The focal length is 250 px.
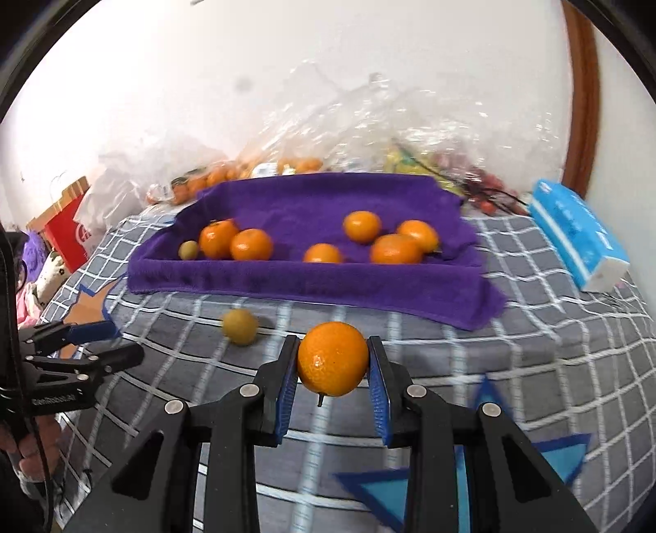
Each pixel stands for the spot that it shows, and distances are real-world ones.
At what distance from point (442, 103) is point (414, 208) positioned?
163mm

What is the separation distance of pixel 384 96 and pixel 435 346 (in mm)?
408

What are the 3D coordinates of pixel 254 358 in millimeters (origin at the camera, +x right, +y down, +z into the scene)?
(-56, 57, 169)

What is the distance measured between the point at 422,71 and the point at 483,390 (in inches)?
19.30

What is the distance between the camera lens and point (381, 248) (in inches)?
8.25

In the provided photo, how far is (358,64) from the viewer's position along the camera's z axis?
0.333m

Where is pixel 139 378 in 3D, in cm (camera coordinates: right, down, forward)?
(-15.5, 8.0, 14.7)

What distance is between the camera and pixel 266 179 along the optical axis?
1.152 ft

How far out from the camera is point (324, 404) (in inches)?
5.58

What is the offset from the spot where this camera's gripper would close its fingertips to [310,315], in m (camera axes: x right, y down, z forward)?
(-0.018, -0.008, 0.064)

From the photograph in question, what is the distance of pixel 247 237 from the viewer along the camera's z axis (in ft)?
0.757

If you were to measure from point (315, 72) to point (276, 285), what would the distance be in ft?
1.100

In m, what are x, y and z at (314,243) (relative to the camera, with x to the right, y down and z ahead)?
(-0.019, -0.038, 0.266)

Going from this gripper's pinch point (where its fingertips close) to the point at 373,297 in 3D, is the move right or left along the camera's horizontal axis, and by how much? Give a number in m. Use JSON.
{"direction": "right", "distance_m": 0.030}

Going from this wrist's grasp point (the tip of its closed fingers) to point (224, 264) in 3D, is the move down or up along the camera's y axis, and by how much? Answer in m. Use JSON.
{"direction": "up", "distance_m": 0.049}

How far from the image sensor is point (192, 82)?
14.21 inches

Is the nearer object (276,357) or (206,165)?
(276,357)

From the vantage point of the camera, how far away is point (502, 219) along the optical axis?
27.3 centimetres

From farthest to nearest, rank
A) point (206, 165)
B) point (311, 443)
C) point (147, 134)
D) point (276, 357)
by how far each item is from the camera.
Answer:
point (206, 165) > point (147, 134) > point (276, 357) > point (311, 443)

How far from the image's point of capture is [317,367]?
0.094 metres

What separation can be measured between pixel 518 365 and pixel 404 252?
0.125m

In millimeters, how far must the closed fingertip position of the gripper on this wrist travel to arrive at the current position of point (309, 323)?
63

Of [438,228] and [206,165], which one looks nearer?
[438,228]

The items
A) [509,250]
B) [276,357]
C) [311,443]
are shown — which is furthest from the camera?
[509,250]

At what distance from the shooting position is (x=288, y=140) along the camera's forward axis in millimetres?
391

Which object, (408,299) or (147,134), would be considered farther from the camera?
(147,134)

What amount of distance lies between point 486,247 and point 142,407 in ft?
1.167
